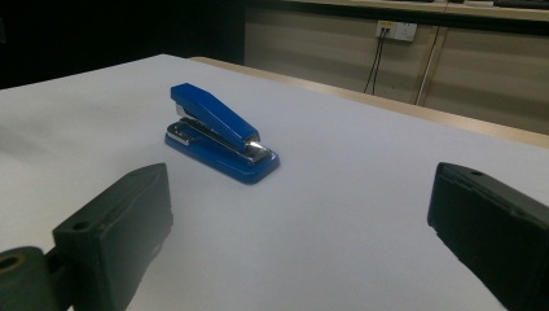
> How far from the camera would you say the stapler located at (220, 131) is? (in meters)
Depth: 0.271 m.
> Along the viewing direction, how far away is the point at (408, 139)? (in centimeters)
Somewhere near 33.3 cm.
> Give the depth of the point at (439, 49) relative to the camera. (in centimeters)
125.0 cm.
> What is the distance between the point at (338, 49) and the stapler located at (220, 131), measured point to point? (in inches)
I get 52.6 in.
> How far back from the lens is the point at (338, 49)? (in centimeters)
The camera is 144.2 cm from the point at (338, 49).
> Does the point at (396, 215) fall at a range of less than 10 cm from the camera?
No
